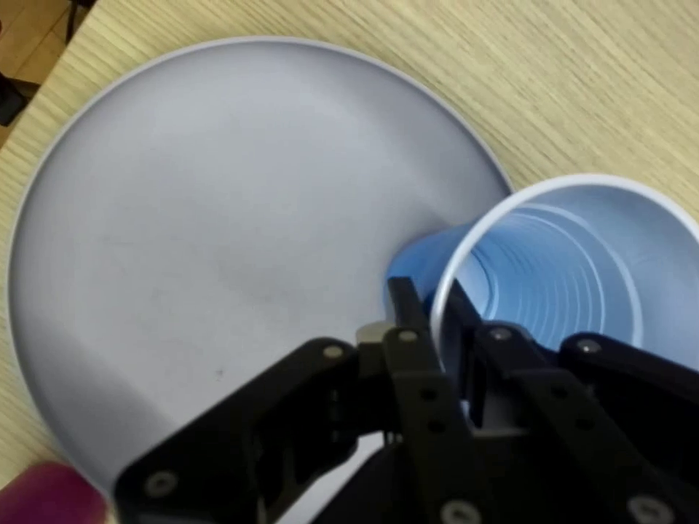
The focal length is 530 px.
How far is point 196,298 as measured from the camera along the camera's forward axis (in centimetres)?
27.8

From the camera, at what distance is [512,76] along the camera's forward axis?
0.26 meters

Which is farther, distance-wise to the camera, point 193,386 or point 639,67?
point 193,386

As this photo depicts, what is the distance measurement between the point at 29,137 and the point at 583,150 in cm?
27.6

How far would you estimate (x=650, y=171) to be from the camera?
10.49 inches

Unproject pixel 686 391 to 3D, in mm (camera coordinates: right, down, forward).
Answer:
(67, 26, 109)

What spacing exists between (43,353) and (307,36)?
0.21 metres

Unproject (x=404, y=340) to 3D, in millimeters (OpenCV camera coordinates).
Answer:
(13, 19, 128)

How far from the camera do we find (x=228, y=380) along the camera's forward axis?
0.941 feet

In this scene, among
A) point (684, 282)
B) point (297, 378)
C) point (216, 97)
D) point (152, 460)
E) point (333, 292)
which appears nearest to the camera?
point (152, 460)

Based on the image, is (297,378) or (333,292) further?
(333,292)

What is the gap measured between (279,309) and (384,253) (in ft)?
0.20

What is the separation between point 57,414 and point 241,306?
0.388 ft

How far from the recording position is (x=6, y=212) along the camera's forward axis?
0.890 ft

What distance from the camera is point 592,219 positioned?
0.17 meters

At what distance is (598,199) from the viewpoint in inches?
6.22

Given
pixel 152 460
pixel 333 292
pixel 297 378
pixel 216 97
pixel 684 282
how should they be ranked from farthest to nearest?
pixel 333 292
pixel 216 97
pixel 684 282
pixel 297 378
pixel 152 460

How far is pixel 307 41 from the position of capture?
0.24 meters

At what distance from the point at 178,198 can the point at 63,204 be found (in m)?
0.06

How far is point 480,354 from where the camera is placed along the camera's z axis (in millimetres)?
126

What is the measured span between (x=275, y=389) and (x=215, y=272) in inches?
7.00

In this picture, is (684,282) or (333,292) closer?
(684,282)

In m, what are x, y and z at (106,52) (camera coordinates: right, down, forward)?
(-0.119, -0.102, 0.256)
